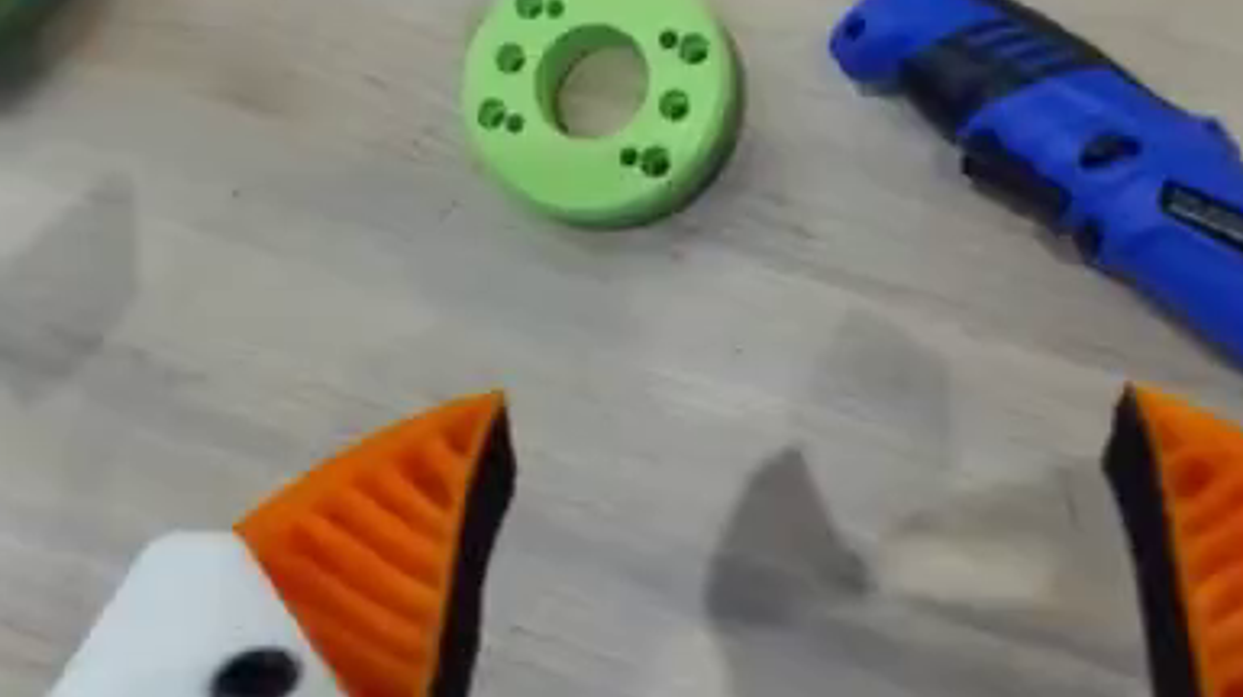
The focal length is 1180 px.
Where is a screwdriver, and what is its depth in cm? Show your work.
Location: (1154, 188)
Endpoints: (1135, 288), (1235, 146)
Size in the image = sqrt((1235 - 1135)^2 + (288 - 146)^2) = 174 px
Actual size ≈ 4.9 cm
Distance = focal length * actual size / size in the image = 1180 * 4.9 / 174 = 33.2 cm
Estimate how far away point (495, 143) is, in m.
0.382
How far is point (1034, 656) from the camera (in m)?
0.362
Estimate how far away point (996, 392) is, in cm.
37.2
